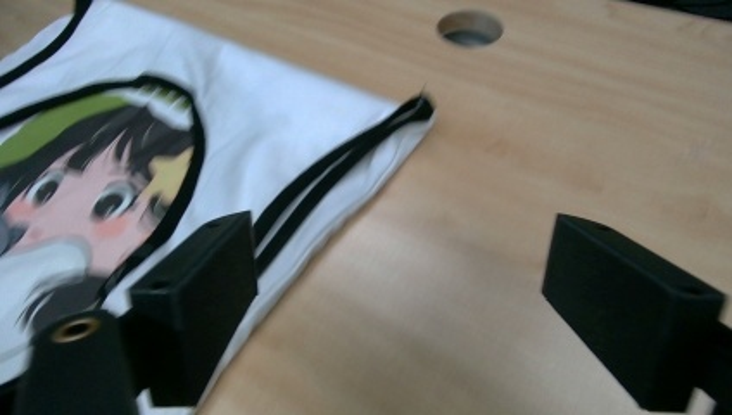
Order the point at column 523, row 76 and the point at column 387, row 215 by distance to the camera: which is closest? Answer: That's the point at column 387, row 215.
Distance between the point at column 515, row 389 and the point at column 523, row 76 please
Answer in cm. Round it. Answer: The distance is about 20cm.
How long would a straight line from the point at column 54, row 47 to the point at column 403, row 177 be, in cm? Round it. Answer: Roughly 30cm.
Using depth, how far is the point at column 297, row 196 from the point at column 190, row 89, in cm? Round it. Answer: Best guess: 13cm.
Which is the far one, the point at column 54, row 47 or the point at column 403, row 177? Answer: I'd go with the point at column 54, row 47.
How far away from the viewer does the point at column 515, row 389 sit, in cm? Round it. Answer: Maybe 15cm.
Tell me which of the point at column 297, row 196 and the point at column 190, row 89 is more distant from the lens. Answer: The point at column 190, row 89 is farther.
